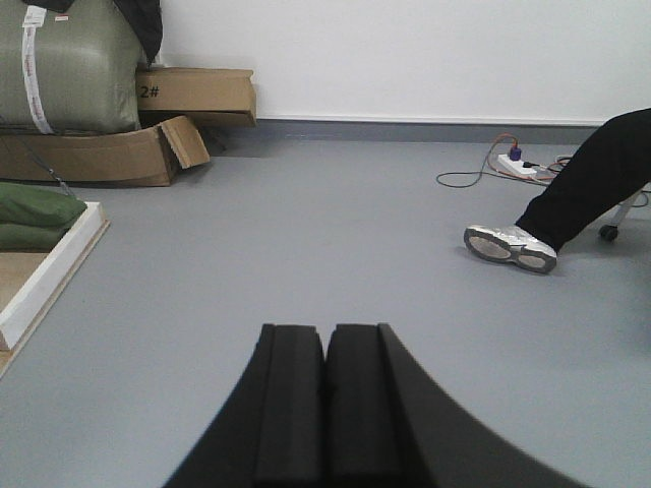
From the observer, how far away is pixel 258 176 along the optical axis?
223.8 cm

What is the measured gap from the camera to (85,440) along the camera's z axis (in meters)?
1.10

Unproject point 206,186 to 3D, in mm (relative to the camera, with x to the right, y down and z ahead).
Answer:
(-501, -174, 2145)

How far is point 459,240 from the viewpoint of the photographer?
1.82 m

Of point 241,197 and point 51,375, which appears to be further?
point 241,197

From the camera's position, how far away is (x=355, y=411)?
3.99 inches

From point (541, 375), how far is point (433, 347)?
0.27 m

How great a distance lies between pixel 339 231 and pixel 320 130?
2.929 feet

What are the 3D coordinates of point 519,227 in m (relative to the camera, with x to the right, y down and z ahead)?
(0.658, 0.000, 1.713)

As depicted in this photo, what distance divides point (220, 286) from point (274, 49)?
129.9 centimetres

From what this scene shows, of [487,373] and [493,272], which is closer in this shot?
[487,373]

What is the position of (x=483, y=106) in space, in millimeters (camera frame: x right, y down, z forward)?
(783, -599, 2497)

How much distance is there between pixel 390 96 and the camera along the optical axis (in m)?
2.48

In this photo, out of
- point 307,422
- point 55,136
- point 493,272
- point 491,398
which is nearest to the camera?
point 307,422

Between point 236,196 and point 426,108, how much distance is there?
1.08m

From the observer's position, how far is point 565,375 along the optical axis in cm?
128.6

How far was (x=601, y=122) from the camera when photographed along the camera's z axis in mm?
2503

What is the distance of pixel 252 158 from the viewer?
240.9cm

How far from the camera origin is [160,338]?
1370 millimetres

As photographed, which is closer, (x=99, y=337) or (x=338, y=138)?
(x=99, y=337)

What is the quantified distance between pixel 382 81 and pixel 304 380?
246.3 centimetres

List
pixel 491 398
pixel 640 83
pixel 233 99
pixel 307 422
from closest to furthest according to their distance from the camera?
1. pixel 307 422
2. pixel 491 398
3. pixel 233 99
4. pixel 640 83

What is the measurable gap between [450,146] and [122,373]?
188.4cm
